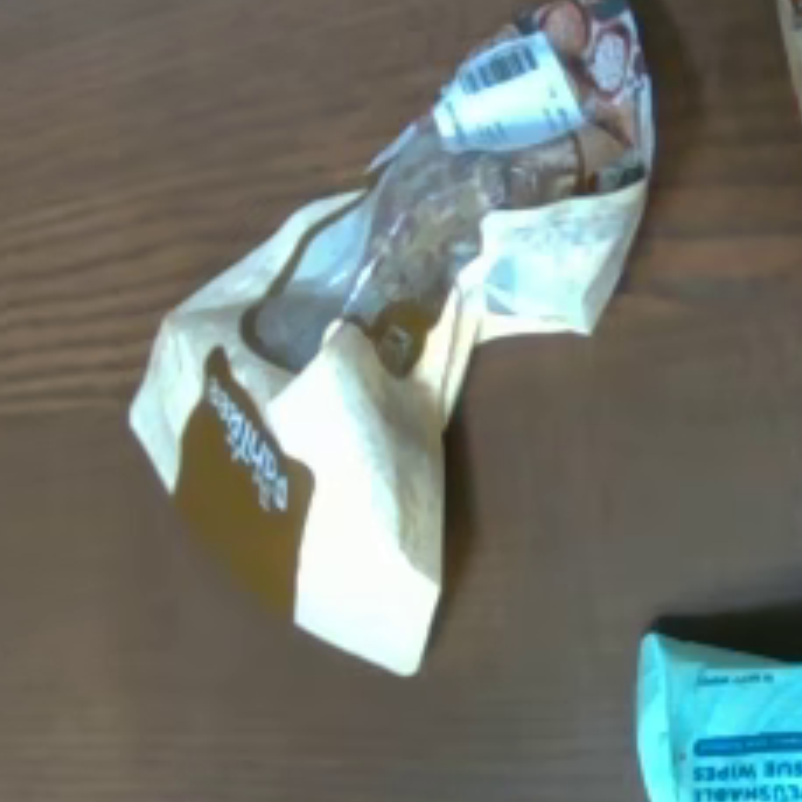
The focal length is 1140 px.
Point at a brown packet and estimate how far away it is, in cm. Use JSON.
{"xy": [492, 246], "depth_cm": 29.8}
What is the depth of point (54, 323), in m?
0.428
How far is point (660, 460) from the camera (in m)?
0.349
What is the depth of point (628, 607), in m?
0.350
